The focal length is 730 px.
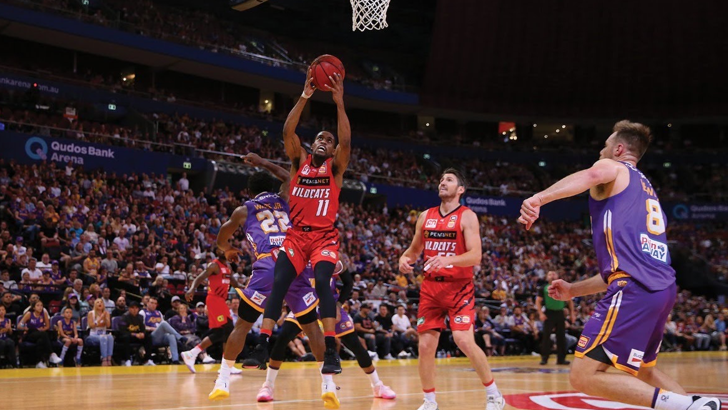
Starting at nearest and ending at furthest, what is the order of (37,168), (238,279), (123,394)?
(123,394)
(238,279)
(37,168)

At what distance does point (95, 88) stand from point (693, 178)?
98.4 feet

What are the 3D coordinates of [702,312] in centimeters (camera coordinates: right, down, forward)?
(1169, 370, 2549)

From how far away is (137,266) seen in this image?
636 inches

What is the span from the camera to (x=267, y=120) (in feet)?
105

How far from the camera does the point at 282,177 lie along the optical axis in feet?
25.1

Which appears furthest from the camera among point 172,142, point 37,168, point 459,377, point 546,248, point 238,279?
point 546,248

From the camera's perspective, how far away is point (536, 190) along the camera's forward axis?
36.5 m

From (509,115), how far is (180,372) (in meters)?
30.8

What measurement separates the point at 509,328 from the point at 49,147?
14.6m

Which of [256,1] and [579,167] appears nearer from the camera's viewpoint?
[256,1]

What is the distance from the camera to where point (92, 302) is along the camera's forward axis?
44.9 ft

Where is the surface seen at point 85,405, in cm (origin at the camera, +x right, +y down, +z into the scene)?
(-265, 190, 693)

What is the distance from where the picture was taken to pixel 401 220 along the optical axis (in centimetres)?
2996

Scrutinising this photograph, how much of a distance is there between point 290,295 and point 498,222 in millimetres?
27218

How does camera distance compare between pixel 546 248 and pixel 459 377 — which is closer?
pixel 459 377

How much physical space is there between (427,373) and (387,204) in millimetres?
25786

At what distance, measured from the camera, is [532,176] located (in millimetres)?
38149

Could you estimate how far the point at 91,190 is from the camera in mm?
19906

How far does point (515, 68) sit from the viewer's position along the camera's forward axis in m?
36.9

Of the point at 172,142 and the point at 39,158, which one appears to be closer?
the point at 39,158

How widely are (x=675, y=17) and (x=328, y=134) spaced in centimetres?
3182

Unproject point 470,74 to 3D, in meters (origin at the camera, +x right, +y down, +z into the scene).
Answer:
(5.42, -6.66, 37.27)
